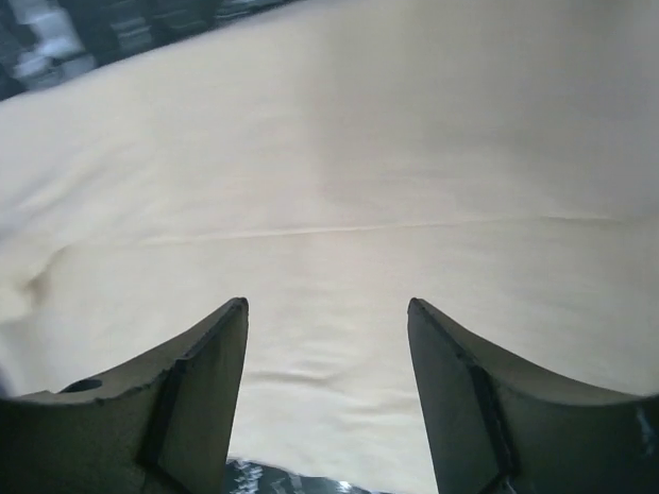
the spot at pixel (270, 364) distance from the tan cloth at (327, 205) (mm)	138
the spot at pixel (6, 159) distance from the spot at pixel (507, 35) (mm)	349
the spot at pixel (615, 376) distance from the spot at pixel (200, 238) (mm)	252
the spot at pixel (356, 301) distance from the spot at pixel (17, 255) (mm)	305
